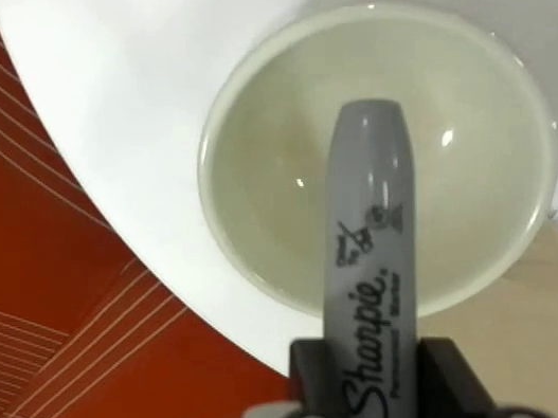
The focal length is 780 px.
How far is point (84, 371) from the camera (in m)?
0.77
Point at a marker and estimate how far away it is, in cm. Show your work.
Position in the image: (372, 207)
Opposite edges: (323, 324), (416, 320)
Apparent size = √((416 − 323)² + (324 − 320)²) = 93 px
True size ≈ 2.0 cm
Distance from the camera = focal length × true size / apparent size = 780 × 2.0 / 93 = 16.8 cm
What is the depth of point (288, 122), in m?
0.32
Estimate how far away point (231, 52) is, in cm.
32.2
